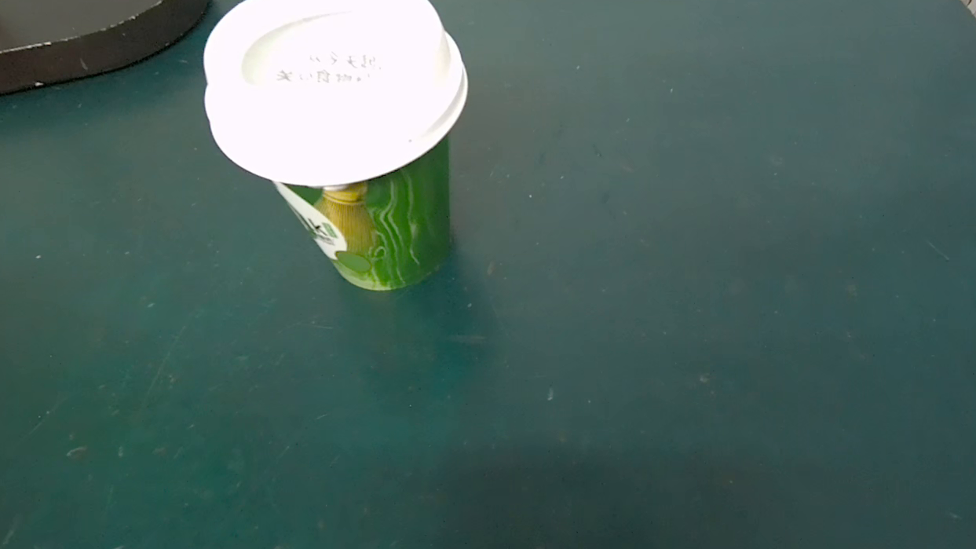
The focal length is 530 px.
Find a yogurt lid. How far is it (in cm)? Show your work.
Pixel: (333, 59)
Edge pixels: (205, 105), (460, 54)
Apparent size = √((460 - 205)² + (105 - 54)²) = 260 px
Real size ≈ 7.2 cm
Distance = focal length × real size / apparent size = 530 × 7.2 / 260 = 14.7 cm
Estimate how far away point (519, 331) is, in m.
0.190
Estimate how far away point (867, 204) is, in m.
0.227
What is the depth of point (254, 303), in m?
0.197
